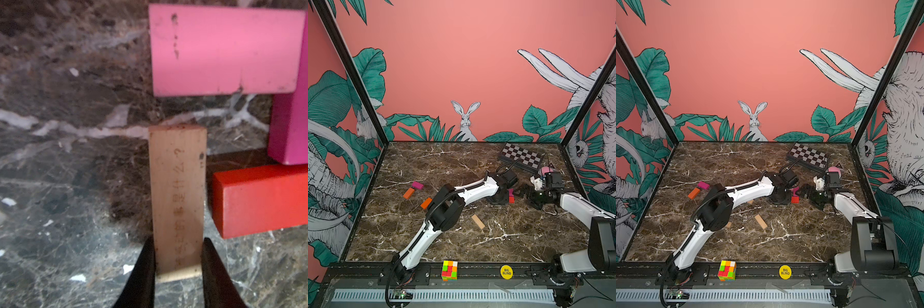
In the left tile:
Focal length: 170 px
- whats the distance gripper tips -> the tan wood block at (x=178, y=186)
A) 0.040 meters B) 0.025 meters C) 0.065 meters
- A
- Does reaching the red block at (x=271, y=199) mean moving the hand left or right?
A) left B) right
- B
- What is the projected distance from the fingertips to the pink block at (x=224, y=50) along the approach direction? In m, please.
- 0.012 meters
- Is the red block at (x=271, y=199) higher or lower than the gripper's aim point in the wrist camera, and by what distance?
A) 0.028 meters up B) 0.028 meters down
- A
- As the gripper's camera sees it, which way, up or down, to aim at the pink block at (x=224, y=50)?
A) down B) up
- B
